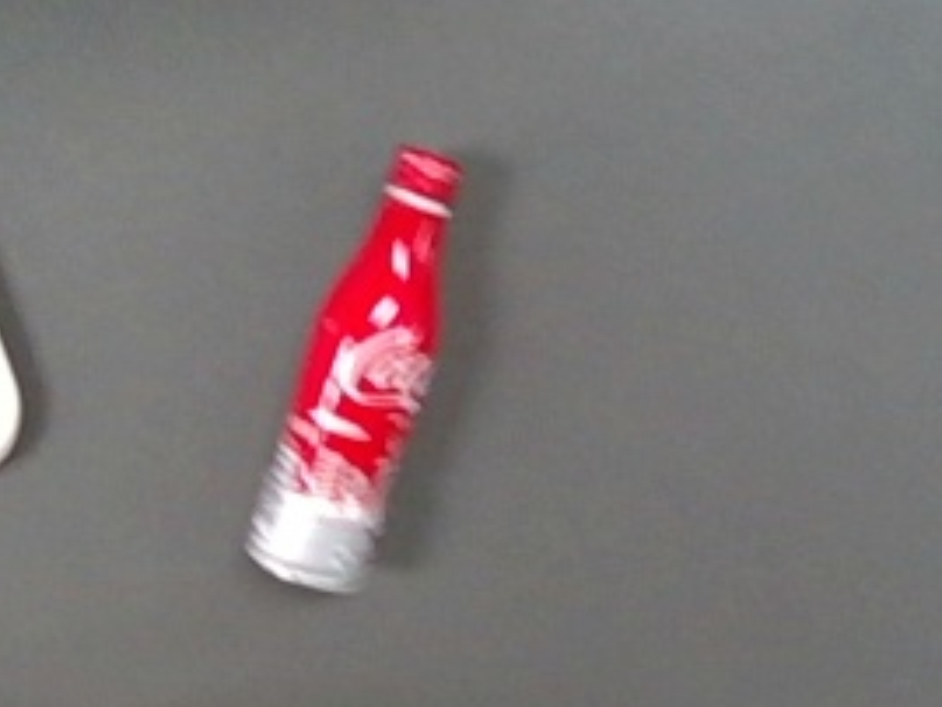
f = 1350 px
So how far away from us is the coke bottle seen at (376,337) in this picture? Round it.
The camera is 56 cm from the coke bottle seen at (376,337).

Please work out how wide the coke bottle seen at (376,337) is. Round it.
Something like 5 cm.

